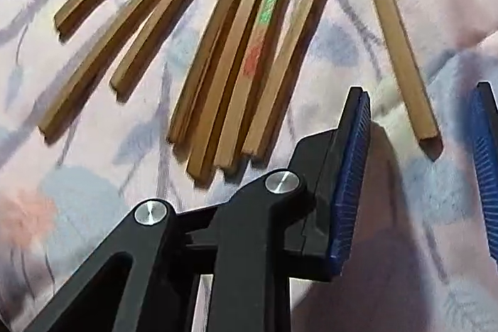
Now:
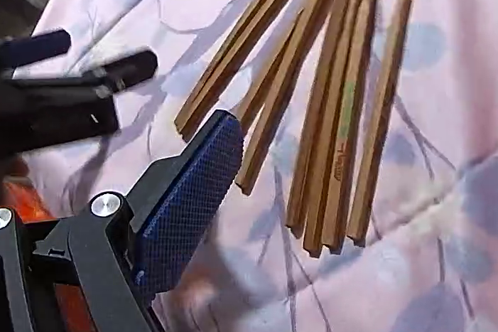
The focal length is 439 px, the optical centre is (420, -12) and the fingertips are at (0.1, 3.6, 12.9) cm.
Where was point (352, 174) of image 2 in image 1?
[266, 72]
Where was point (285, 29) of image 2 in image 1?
out of view
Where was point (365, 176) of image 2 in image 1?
[283, 72]
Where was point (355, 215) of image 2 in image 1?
[261, 122]
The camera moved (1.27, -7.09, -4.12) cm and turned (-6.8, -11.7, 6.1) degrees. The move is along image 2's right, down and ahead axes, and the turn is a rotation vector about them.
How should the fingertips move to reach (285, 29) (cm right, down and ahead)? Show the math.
Same point in image 1: out of view, so can't triangulate
Depth ≈ 24.7 cm
Right of the camera ≈ -7.9 cm
Down from the camera ≈ 2.4 cm
Offset = (right, down, depth) - fingertips = (-7.9, 2.4, 24.7) - (0.1, 3.6, 12.9) = (-8.0, -1.2, 11.8) cm
If I closed now, would that point be between the fingertips? no
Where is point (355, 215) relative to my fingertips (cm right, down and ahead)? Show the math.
Same point in image 1: (261, 122)
Lens distortion: too large to triangulate
Depth ≈ 17.5 cm
Right of the camera ≈ -2.9 cm
Down from the camera ≈ 10.1 cm
Offset = (right, down, depth) - fingertips = (-2.9, 10.1, 17.5) - (0.1, 3.6, 12.9) = (-3.0, 6.5, 4.6) cm
If I closed now, would that point be between the fingertips? no
